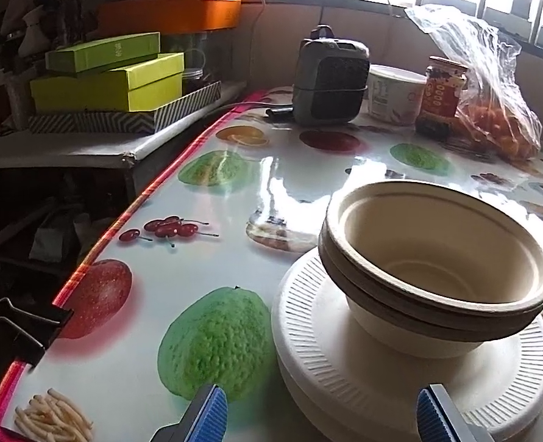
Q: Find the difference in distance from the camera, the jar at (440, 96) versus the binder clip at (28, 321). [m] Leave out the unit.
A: 0.306
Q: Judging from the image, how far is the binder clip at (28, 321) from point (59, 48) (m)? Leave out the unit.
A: 0.759
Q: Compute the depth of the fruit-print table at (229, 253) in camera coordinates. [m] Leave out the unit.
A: 0.292
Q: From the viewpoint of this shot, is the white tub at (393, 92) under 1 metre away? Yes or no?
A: Yes.
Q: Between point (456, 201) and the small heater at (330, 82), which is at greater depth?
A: small heater at (330, 82)
